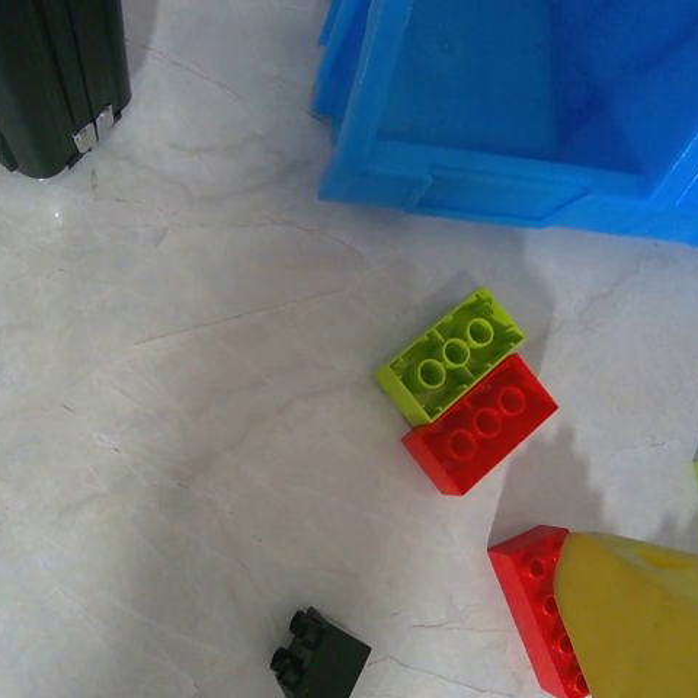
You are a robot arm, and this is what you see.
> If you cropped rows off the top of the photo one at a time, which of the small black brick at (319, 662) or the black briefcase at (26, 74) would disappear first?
The black briefcase
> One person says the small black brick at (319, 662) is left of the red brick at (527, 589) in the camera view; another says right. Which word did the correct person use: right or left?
Left
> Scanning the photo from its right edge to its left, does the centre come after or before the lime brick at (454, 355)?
After
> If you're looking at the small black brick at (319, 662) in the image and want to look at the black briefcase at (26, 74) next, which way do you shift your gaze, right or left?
Left
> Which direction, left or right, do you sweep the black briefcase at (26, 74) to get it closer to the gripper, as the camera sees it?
Right
